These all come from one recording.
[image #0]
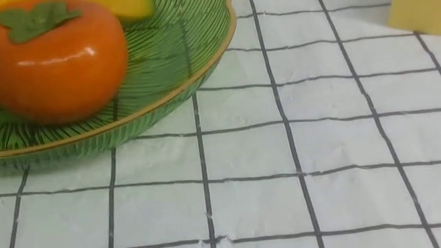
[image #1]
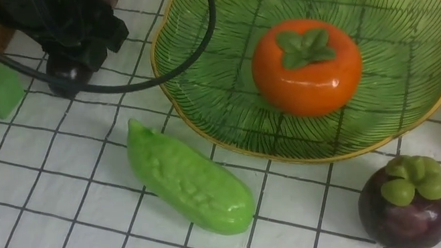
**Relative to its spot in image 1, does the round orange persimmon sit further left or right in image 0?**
left

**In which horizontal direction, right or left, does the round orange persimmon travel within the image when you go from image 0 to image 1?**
right

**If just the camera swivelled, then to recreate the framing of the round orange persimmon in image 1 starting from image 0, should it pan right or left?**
left

